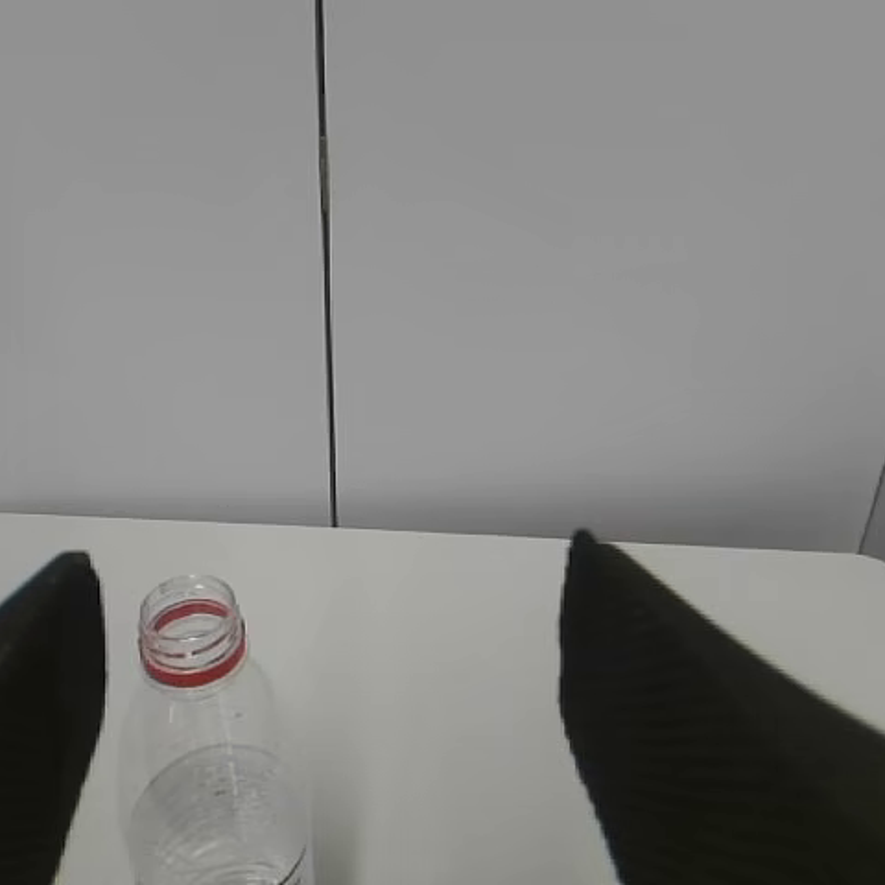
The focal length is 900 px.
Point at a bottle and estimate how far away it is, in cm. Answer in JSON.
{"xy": [214, 806], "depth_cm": 27.9}
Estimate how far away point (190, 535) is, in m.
0.65
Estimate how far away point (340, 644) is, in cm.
55.1
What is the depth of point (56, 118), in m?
0.55
